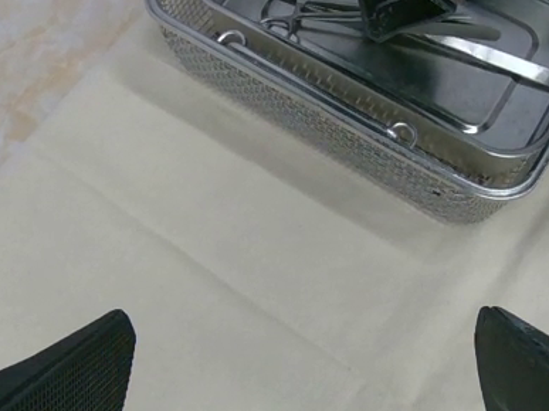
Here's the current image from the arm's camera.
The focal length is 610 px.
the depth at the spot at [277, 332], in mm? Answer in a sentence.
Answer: The range from the camera to the spot at [277, 332] is 356 mm.
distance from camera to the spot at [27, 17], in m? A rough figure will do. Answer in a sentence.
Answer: In camera coordinates, the spot at [27, 17] has a depth of 0.45 m.
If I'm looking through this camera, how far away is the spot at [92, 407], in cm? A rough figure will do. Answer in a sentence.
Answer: The spot at [92, 407] has a depth from the camera of 12 cm.
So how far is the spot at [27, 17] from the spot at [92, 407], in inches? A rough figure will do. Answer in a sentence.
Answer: The Euclidean distance from the spot at [27, 17] to the spot at [92, 407] measures 16 in.
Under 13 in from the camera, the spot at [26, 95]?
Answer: No.
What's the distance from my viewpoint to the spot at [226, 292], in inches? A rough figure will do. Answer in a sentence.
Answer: The spot at [226, 292] has a depth from the camera of 14 in.
